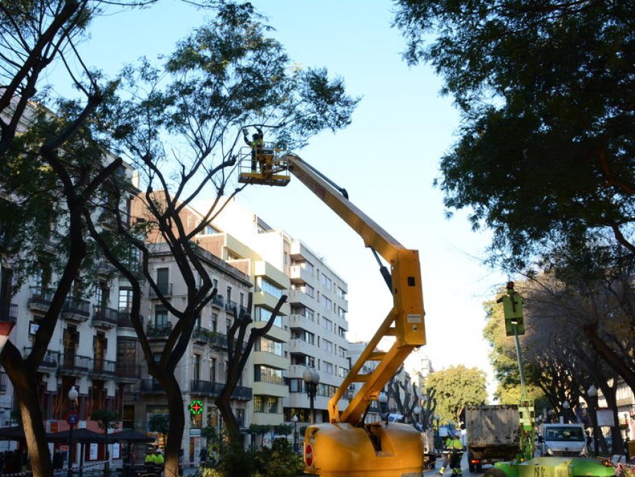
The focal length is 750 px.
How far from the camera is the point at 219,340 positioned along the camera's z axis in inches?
2088

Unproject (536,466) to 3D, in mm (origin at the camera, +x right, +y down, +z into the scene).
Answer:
(3700, 3846, 12901)

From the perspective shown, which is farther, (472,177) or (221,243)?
(221,243)

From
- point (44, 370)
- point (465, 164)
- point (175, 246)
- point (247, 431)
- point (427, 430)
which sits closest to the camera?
point (465, 164)

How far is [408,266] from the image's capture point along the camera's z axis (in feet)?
39.6

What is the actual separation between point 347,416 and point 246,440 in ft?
154

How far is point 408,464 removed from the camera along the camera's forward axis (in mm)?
12775

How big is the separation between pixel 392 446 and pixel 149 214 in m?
13.8

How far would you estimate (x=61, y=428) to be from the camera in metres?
33.4

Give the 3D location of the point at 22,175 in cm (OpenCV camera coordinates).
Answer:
(-655, -139, 1633)

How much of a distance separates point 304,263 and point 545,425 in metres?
42.5

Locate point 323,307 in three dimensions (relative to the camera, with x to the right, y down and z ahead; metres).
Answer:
(0.61, 7.25, 78.76)

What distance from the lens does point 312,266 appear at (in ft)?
253

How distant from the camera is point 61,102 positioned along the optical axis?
1851 centimetres

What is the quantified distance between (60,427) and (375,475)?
2505cm

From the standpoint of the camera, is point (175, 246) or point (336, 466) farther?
point (175, 246)

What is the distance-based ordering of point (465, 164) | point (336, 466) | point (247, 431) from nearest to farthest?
1. point (336, 466)
2. point (465, 164)
3. point (247, 431)

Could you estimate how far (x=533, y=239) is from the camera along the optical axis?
17684mm

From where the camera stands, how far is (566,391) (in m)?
68.6

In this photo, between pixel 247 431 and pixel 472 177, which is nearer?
pixel 472 177

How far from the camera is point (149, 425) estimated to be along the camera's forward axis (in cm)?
4559

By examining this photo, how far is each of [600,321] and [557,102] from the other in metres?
16.3

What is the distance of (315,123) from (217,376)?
124 feet
